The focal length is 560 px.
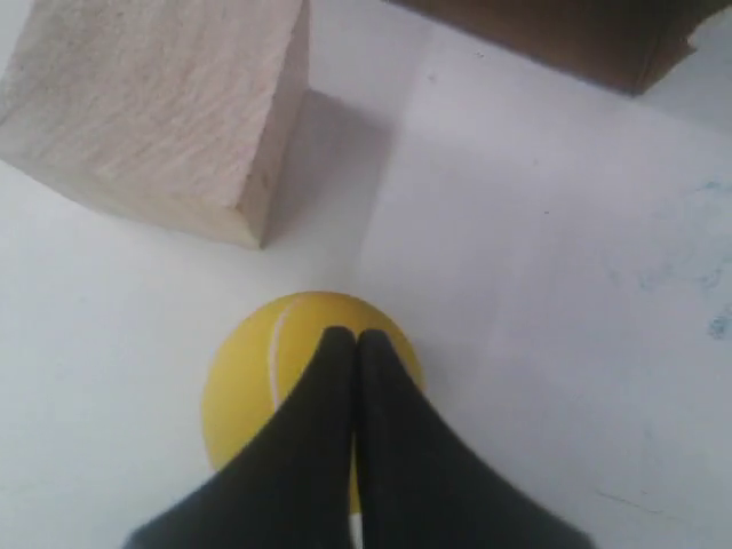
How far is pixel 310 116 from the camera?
180mm

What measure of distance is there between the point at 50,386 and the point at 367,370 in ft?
0.357

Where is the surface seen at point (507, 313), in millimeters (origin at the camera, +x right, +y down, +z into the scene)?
(44, 19, 175)

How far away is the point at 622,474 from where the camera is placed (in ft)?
0.563

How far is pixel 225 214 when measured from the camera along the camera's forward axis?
0.126 m

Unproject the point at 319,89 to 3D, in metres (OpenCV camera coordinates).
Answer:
(-0.014, -0.052, 0.182)

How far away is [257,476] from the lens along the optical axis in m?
0.069

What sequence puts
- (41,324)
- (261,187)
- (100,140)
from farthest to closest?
(41,324) > (261,187) > (100,140)

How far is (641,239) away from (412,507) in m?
0.151

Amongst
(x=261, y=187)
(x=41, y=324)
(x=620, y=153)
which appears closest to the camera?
(x=261, y=187)

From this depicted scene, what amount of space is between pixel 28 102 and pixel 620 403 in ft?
0.580

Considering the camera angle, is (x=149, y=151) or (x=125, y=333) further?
(x=125, y=333)

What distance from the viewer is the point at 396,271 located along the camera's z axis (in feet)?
0.569

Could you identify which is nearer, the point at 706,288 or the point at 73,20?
the point at 73,20

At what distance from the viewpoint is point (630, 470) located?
0.172 meters

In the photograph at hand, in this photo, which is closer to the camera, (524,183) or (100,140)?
(100,140)

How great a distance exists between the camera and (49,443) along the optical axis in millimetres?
157

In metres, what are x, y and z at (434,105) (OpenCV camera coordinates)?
(0.023, -0.047, 0.184)

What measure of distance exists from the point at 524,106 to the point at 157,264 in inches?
4.99

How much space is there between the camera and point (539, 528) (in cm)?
6.1

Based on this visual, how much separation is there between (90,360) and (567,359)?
141mm

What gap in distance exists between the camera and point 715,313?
184mm

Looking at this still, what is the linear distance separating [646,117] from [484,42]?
0.060 metres
